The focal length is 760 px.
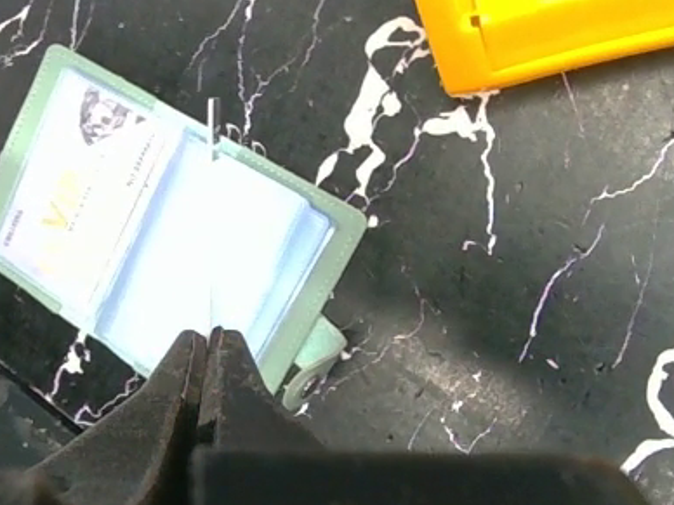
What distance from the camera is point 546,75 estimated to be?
10.41 inches

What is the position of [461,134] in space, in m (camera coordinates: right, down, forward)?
(0.043, -0.042, 0.273)

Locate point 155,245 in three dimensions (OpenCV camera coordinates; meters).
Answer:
(-0.074, -0.003, 0.300)

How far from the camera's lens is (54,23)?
0.319 m

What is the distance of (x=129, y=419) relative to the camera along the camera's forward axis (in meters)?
0.093

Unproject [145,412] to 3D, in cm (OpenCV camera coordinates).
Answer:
(-2.5, 2.1, 9.5)

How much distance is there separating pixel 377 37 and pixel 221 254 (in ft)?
0.328

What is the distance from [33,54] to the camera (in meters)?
0.323

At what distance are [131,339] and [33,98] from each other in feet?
0.374

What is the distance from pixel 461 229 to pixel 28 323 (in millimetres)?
196

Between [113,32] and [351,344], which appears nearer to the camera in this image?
[351,344]

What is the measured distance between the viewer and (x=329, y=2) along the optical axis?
0.932 ft

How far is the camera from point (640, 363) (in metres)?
0.261

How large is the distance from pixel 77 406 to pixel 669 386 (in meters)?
0.234

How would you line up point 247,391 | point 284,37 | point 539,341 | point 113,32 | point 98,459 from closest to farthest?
point 98,459 < point 247,391 < point 539,341 < point 284,37 < point 113,32

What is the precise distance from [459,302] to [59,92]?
0.608 ft

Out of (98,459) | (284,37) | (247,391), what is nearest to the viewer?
(98,459)

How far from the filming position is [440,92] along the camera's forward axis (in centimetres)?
27.5

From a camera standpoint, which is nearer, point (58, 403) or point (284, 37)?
point (284, 37)

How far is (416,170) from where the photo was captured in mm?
278

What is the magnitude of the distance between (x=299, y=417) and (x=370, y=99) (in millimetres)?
125

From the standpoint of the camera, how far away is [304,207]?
282mm

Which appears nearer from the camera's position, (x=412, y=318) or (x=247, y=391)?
(x=247, y=391)
